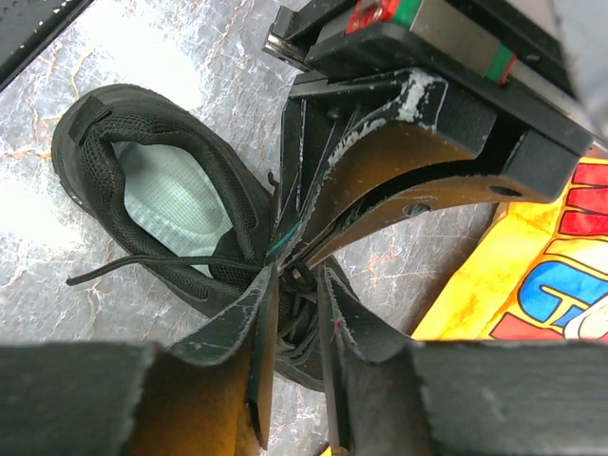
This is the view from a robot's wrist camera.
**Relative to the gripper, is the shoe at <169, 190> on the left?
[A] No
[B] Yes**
[B] Yes

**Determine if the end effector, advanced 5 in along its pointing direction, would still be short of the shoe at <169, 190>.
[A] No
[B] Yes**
[A] No

